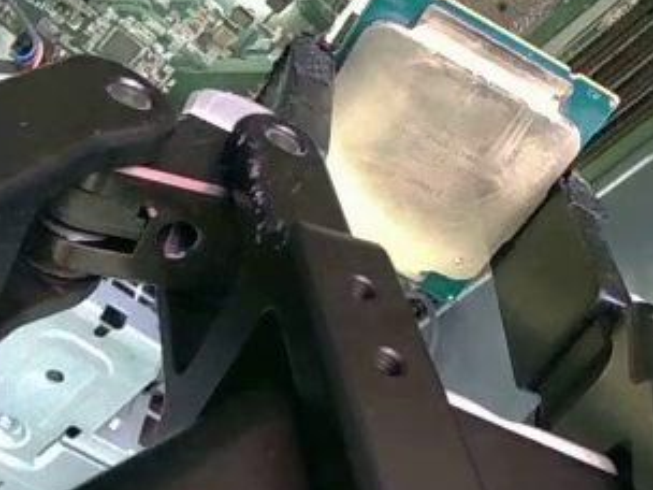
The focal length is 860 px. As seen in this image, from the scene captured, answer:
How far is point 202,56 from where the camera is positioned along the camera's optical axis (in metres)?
0.301

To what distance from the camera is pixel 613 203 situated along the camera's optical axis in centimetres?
30.9

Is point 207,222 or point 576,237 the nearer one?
point 207,222

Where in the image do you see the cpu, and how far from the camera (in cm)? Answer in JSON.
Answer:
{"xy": [454, 130], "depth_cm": 13.9}

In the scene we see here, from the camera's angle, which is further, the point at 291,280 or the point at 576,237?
the point at 576,237

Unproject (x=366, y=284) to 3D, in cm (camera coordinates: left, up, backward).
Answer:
(-0.4, -0.4, -8.7)

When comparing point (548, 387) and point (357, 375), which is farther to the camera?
point (548, 387)

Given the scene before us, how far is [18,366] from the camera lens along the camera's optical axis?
0.936ft

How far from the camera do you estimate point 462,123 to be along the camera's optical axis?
138 mm

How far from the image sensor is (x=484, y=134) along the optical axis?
0.139 m

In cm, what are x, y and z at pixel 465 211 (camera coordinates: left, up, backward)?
(-2.4, 0.6, -14.9)

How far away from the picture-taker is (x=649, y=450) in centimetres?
9.1

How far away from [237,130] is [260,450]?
0.052 meters

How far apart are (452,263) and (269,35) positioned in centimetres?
16.3

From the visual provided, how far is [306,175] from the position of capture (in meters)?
0.106

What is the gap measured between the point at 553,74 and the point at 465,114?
0.63 inches

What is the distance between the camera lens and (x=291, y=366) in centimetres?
8.3

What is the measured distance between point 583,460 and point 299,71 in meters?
0.074
